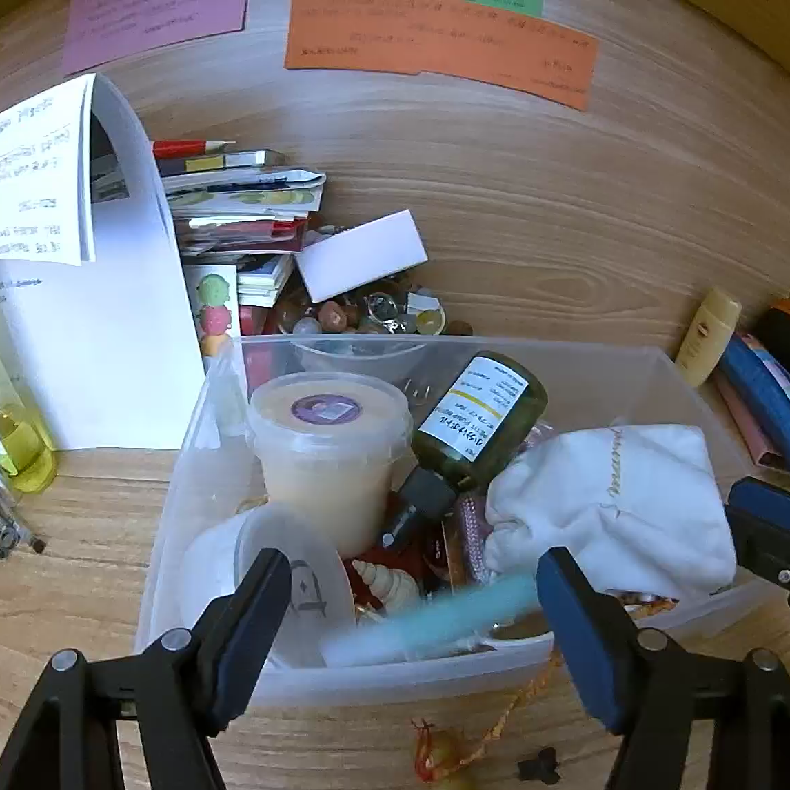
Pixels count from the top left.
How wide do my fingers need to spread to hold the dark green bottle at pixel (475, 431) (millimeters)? 35 mm
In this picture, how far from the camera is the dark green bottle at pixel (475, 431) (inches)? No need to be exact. 7 in
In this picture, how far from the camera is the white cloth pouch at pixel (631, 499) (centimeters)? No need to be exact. 14 cm
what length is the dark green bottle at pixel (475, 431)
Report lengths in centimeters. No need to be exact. 9 cm
